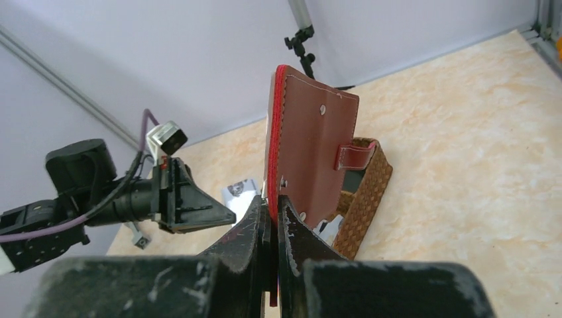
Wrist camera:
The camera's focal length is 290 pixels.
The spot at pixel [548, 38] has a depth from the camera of 550 millimetres.
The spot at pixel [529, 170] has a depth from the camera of 407 millimetres.
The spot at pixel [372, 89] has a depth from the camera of 693 millimetres.
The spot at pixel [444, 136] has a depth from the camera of 511 millimetres.
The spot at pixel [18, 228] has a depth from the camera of 324 millimetres.
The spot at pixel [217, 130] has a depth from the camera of 953 millimetres.
